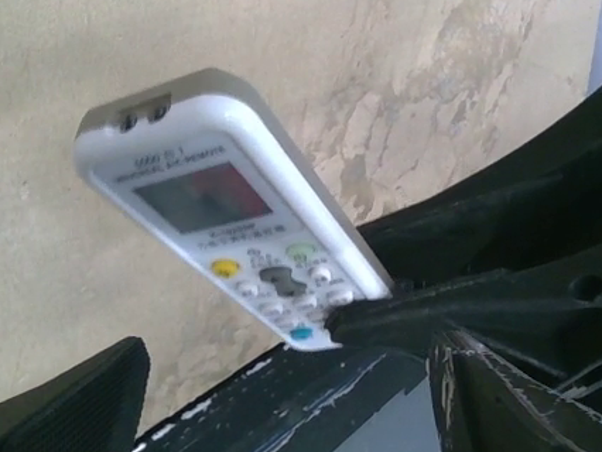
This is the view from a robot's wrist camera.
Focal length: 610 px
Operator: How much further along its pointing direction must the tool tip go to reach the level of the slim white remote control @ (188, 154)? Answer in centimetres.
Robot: 2.5
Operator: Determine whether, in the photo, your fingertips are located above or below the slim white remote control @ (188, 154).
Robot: below
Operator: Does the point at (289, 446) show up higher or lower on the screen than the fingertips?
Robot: lower
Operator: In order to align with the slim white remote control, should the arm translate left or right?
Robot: left
